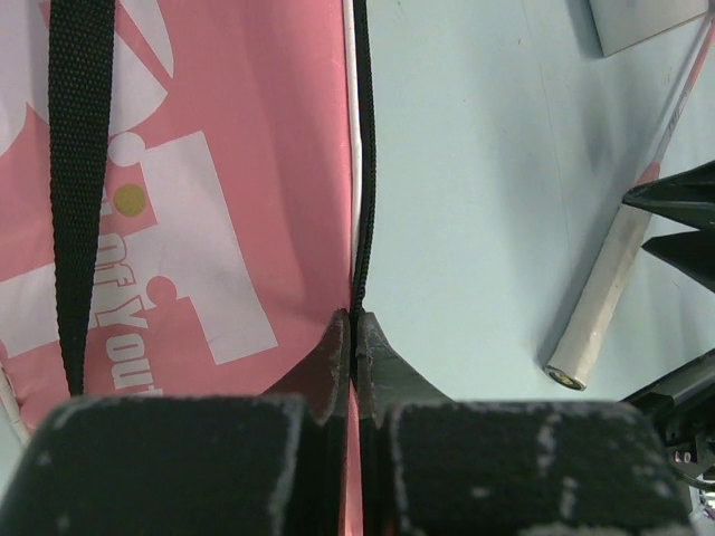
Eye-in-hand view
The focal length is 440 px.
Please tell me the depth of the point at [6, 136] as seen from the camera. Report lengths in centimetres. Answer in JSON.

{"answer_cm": 16.1}

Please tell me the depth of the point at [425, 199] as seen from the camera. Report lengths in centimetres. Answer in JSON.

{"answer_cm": 27.2}

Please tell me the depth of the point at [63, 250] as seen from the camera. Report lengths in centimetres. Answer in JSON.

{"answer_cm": 16.2}

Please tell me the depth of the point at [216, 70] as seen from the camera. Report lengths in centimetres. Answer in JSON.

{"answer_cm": 16.7}

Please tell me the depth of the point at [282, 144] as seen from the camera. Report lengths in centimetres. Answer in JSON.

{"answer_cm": 16.3}

